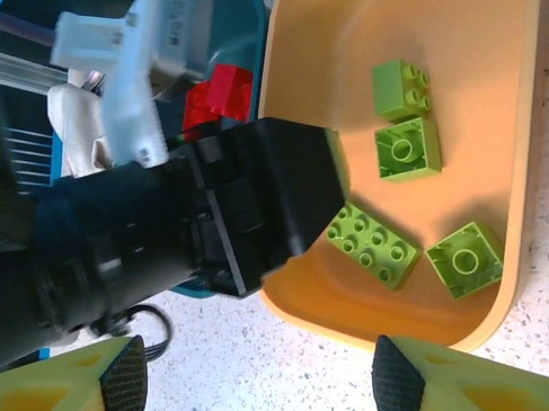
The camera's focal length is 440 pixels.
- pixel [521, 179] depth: 18.5 centimeters
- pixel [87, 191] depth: 15.7 centimeters
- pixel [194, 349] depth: 42.8 centimeters
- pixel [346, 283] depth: 30.8 centimeters
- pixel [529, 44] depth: 18.8 centimeters
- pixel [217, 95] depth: 38.6 centimeters
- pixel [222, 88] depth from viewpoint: 38.2 centimeters
